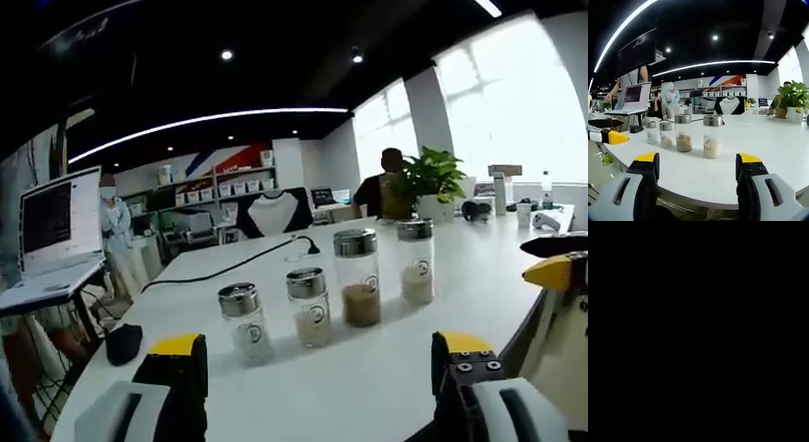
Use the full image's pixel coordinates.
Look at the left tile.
Pixel 343,66 or the white table located at 324,401: which one is nearer the camera? Tell me briefly. The white table located at 324,401.
The white table located at 324,401 is how far from pixel 421,93? (Unit: metres) Answer in a sentence. It comes to 3.43 metres.
What's the depth of pixel 421,93 in this frame? (Unit: metres) Answer in a sentence. It's about 2.44 metres away.
How far from the camera would you say pixel 332,267 is? (Unit: metres) Answer in a sentence. That's 0.55 metres.
Does pixel 355,137 appear closer to the camera than pixel 232,204 in this picture? Yes
Which of pixel 183,205 and pixel 418,121 is at the front, depth-wise? Answer in a sentence. It's pixel 418,121.
So how far is pixel 183,205 from pixel 232,204? (Unit: metres) Tell me briefly. Just about 1.18 metres.
